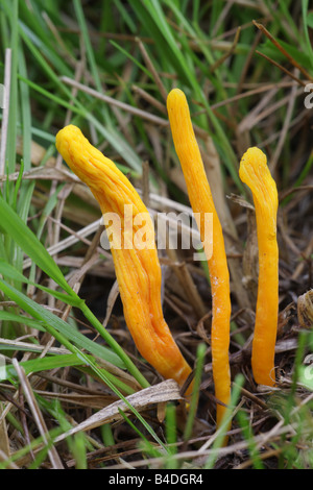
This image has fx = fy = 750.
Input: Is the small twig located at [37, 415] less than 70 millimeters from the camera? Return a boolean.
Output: False
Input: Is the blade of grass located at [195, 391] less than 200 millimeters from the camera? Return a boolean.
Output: True
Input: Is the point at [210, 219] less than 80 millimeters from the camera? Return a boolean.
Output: False
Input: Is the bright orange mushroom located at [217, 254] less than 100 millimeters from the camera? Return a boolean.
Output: False
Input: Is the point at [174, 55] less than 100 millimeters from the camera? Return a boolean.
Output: False
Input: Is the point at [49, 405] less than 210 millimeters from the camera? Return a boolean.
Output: True
